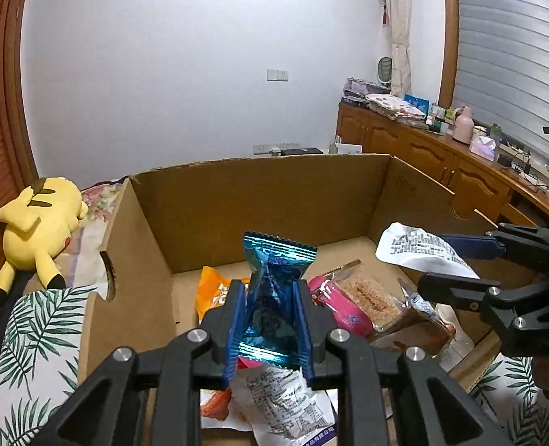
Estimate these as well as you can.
Find the depth of the point at (448, 156). (in metres) Number only.
=> 1.133
Compare the point at (171, 183) with the point at (421, 68): which one is closer to the camera?
=> point at (171, 183)
What depth does the camera see the point at (123, 339) at in metres? Number only.
=> 0.103
Judging from the image, how far is the point at (259, 355) from the point at (421, 68) in metres? Number only.
=> 2.175
Guess how far the point at (331, 157) is from the lens. (in metres) Number only.
=> 0.259
Is the separation between the point at (332, 118) and the camera under 3 m?
=> Yes.
I need to know: is the point at (259, 355) over 0.08 m from the camera?
=> Yes.
What's the spatial distance between the point at (331, 157) and the point at (332, 118) in metres? Number only.
=> 2.032
